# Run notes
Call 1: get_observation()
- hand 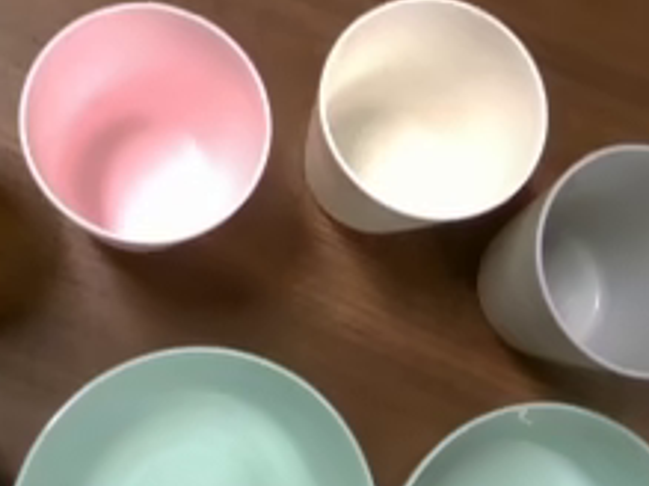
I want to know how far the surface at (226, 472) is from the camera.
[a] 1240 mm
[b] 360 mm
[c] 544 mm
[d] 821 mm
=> [b] 360 mm
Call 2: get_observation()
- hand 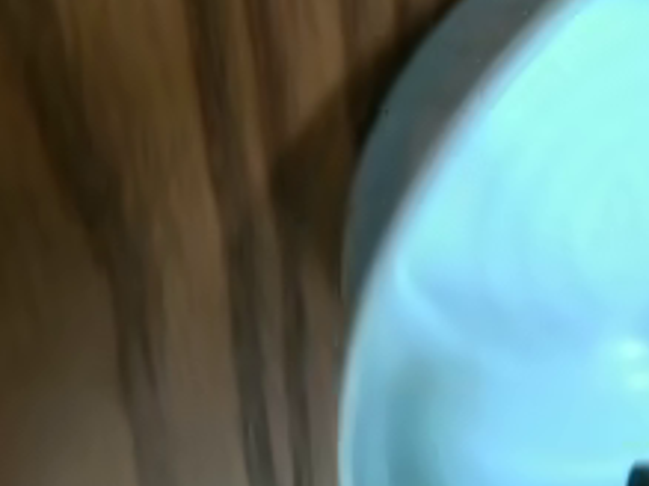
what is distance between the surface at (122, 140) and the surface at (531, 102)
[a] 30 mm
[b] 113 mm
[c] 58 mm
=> [c] 58 mm
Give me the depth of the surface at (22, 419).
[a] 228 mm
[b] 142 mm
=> [b] 142 mm
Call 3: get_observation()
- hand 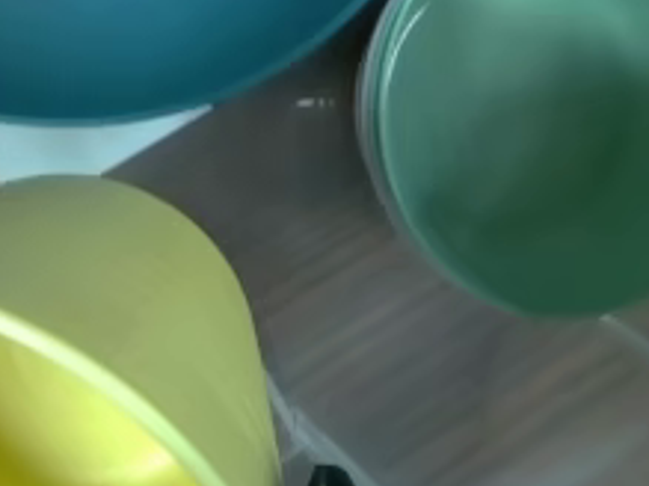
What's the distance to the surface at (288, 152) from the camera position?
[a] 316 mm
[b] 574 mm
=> [a] 316 mm
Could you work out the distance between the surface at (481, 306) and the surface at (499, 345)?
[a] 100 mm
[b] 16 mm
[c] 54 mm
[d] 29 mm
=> [b] 16 mm
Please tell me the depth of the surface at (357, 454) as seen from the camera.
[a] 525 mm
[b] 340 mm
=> [b] 340 mm
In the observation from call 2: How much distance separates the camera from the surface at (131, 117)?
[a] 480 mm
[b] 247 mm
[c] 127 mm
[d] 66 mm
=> [c] 127 mm
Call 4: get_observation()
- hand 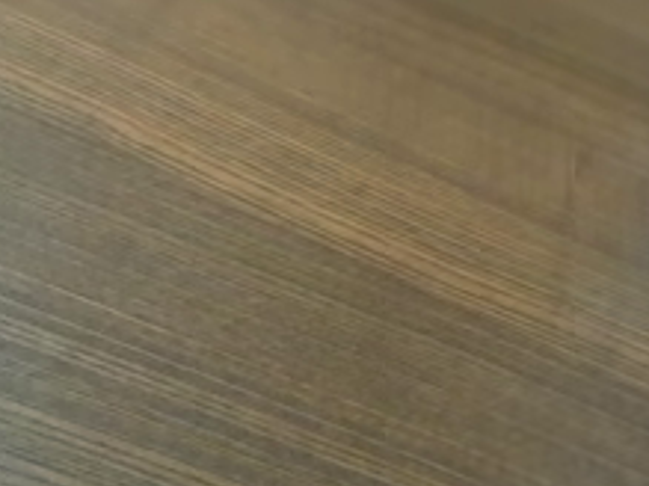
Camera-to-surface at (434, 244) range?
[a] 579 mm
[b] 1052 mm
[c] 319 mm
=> [c] 319 mm
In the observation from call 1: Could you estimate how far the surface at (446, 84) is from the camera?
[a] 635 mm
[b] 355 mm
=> [b] 355 mm
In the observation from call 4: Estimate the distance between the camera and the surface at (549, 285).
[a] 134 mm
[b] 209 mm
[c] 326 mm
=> [c] 326 mm
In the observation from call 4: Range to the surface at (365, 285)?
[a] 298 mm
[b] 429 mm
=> [a] 298 mm
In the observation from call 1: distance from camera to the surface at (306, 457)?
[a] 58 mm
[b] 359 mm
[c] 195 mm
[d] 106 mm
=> [b] 359 mm
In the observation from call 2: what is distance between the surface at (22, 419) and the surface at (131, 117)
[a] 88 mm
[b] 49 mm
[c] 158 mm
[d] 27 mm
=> [b] 49 mm
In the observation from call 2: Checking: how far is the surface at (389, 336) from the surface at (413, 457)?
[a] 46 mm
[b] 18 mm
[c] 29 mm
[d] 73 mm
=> [b] 18 mm
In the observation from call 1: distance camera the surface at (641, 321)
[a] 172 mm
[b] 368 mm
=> [b] 368 mm
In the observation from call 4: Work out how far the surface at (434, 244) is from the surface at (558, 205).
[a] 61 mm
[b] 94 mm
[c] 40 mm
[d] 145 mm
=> [a] 61 mm
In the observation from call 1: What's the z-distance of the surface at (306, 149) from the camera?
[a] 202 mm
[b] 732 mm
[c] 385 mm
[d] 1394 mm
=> [c] 385 mm
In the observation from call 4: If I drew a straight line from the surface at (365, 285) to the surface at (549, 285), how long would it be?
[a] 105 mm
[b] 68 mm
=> [b] 68 mm
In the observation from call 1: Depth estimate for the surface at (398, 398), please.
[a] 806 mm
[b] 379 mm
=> [b] 379 mm
